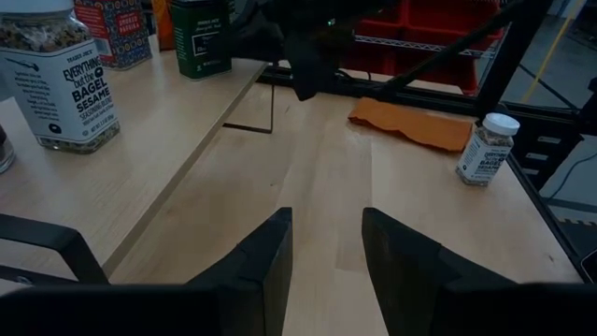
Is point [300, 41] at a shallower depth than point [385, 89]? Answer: yes
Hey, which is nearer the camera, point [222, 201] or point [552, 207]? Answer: point [222, 201]
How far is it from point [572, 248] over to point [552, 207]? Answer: 1.835 m
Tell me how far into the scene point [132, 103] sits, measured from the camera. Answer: 0.297 m
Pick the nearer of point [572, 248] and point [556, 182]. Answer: point [572, 248]
